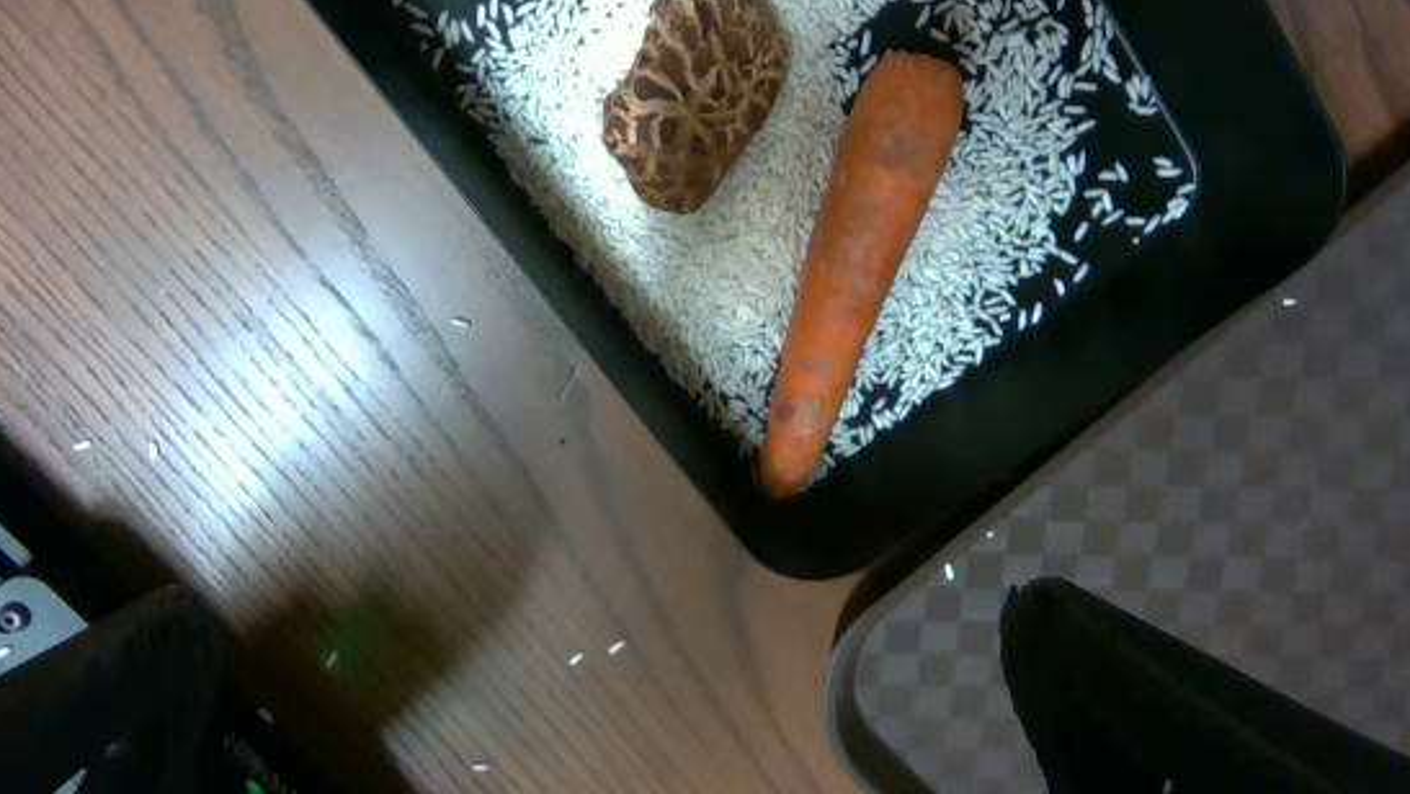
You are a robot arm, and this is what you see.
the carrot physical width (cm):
2.4
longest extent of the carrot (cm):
13.4
